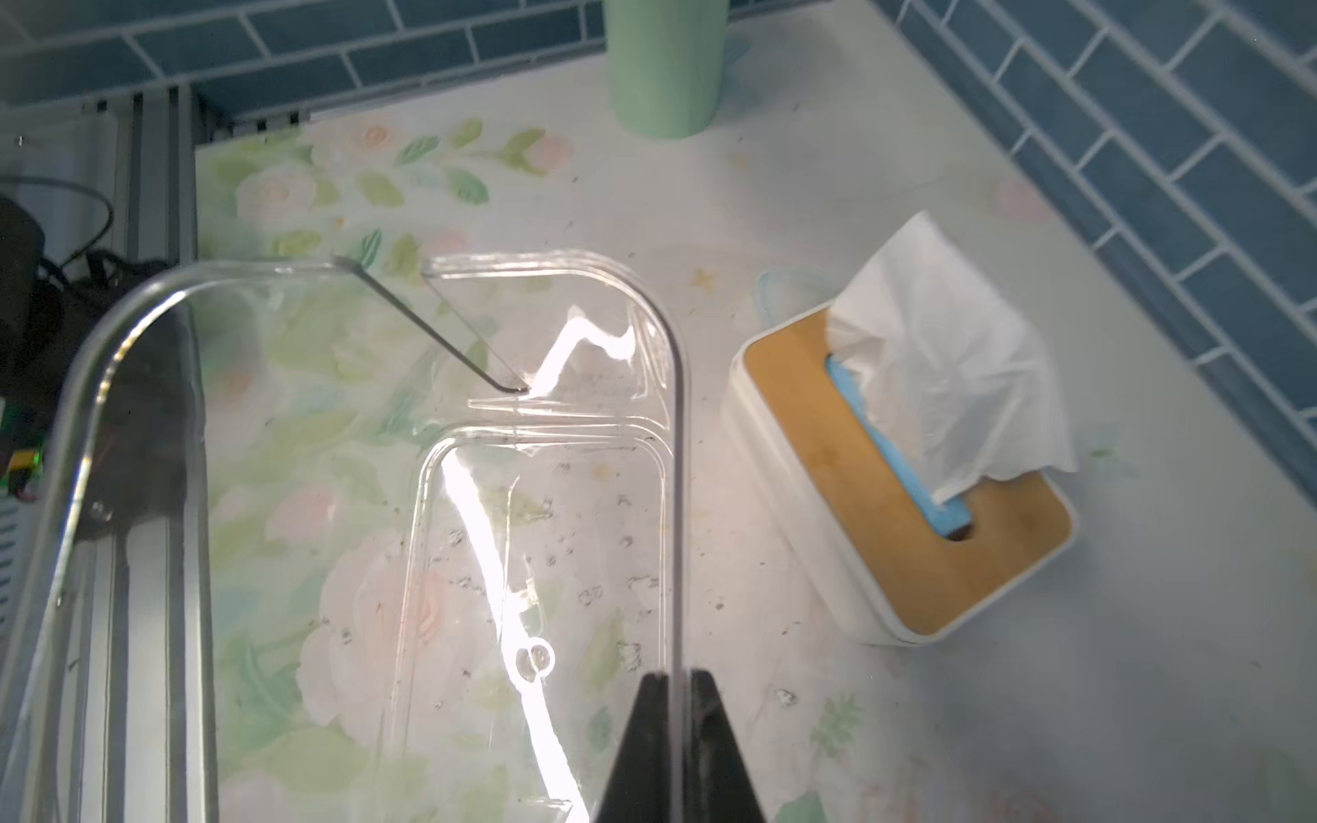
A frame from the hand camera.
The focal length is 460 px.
[request] After a pan to centre the white tissue paper near (x=948, y=361) that goes twice as far as needed, on which side of centre does the white tissue paper near (x=948, y=361) end up, right or left?
A) left B) right
[reply] A)
[request] If the tissue box near (x=903, y=584) gets towed away from the middle of the image, which side goes last, left or right?
A) left B) right
[reply] A)
